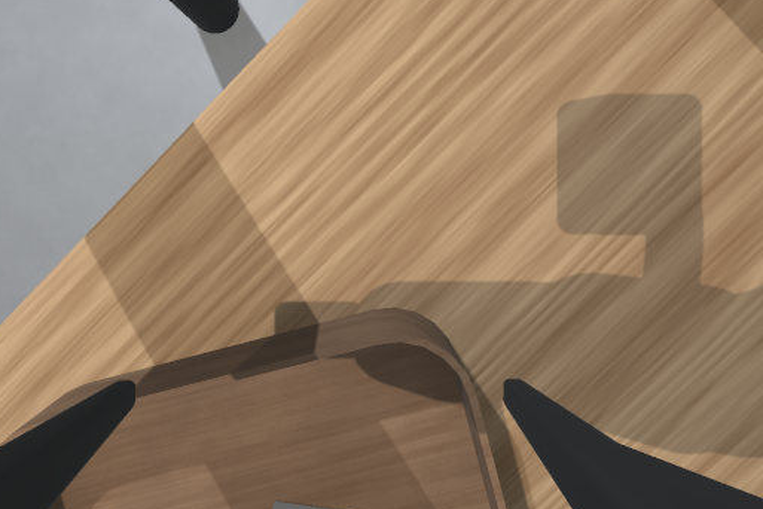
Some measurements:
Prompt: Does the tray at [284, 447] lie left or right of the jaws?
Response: left

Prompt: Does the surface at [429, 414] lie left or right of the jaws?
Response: right

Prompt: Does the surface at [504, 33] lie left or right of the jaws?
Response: right

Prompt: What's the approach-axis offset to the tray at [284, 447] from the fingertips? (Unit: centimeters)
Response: 8.6cm

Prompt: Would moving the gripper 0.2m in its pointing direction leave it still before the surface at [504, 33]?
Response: no

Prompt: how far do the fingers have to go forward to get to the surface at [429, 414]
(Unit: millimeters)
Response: 84mm

